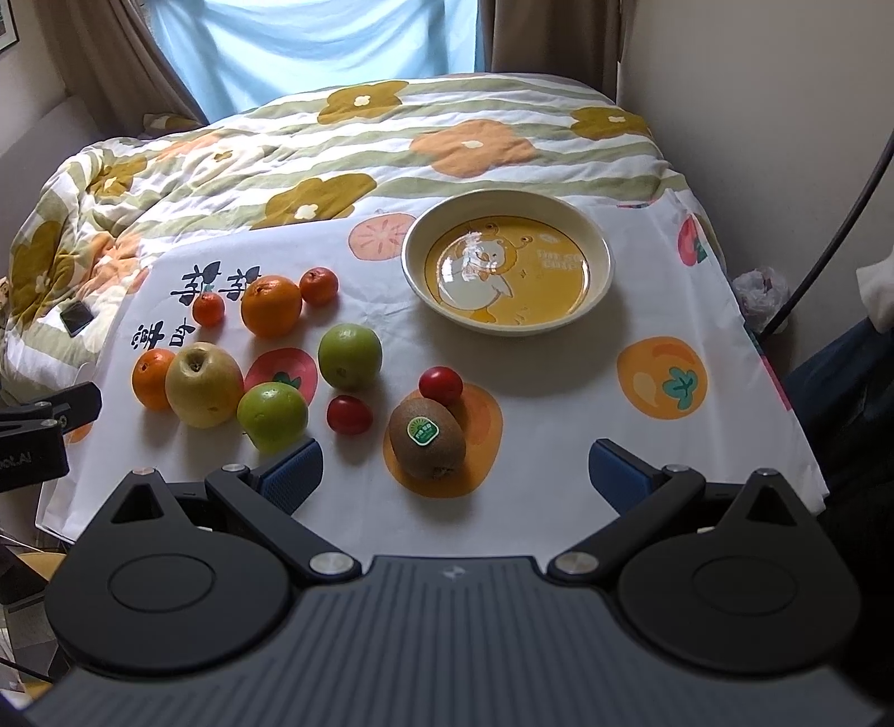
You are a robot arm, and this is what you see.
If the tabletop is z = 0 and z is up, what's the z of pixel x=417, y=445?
about 1.4 inches
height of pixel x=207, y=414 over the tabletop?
about 1.3 inches
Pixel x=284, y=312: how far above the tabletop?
about 1.1 inches
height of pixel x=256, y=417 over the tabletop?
about 1.7 inches
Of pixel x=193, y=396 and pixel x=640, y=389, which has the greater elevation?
pixel x=193, y=396
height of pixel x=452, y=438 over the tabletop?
about 1.3 inches
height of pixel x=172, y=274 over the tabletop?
about 0.0 inches
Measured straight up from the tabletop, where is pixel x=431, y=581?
about 9.2 inches
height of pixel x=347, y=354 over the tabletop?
about 1.6 inches
